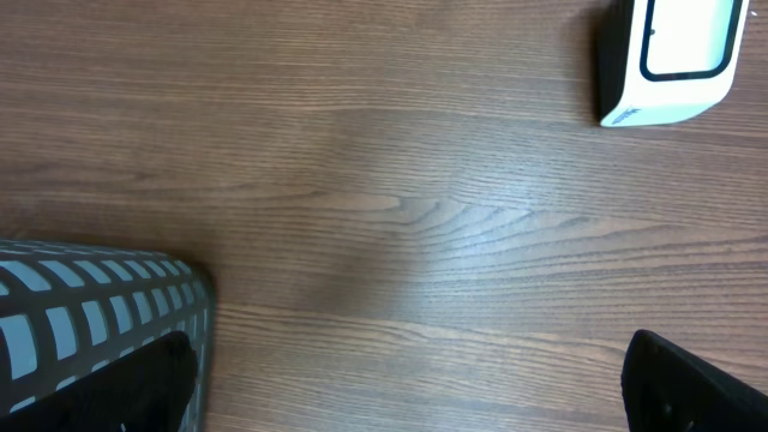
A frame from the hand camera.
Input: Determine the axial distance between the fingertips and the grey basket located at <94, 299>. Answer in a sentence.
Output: The forward distance from the fingertips along the tool axis to the grey basket located at <94, 299> is 3.7 in.
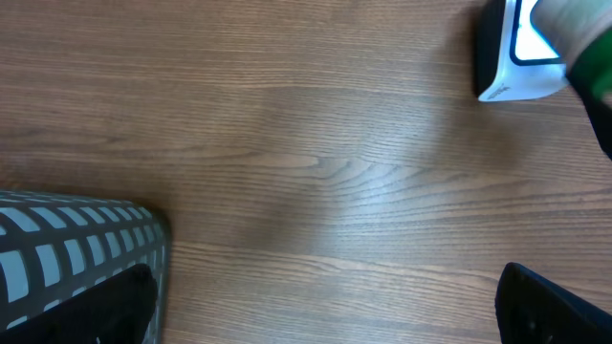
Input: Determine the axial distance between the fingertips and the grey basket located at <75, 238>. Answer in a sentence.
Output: The forward distance from the fingertips along the tool axis to the grey basket located at <75, 238> is 3.7 in.
